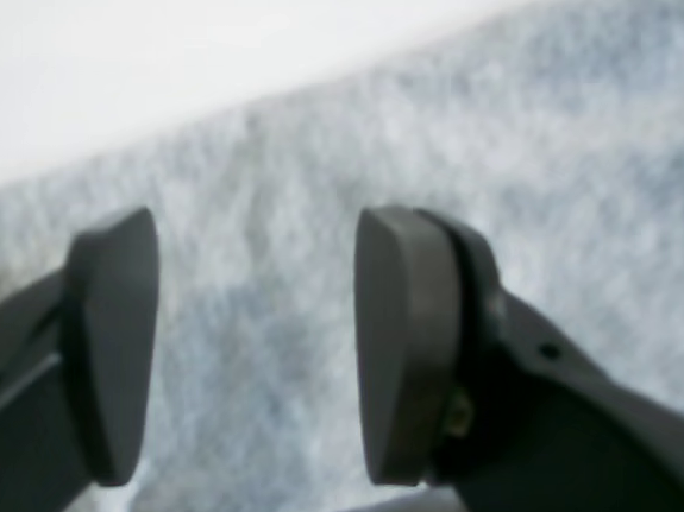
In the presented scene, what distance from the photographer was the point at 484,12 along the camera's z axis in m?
0.169

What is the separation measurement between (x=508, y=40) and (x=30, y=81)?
0.127 m

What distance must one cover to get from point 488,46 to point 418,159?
0.033 metres

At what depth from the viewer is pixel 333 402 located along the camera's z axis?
15.5 cm

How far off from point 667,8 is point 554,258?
0.065 m

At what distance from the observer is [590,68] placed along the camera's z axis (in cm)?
16.5

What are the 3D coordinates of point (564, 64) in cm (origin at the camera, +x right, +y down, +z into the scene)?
(5.3, -4.6, 16.5)

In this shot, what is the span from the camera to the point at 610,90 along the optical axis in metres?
0.165

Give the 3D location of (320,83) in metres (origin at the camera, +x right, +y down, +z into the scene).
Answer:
(-0.006, -0.043, 0.166)

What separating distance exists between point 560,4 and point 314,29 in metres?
0.060

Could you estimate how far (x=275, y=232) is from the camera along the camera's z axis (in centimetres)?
16.1

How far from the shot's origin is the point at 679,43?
16.5 cm

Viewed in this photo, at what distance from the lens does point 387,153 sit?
162 mm

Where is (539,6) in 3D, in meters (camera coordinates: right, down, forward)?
(0.047, -0.061, 0.167)

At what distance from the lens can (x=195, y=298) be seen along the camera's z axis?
0.160 meters

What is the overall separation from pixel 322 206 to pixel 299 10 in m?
0.053

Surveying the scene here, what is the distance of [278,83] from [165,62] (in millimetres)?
32

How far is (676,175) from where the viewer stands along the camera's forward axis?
0.161 metres
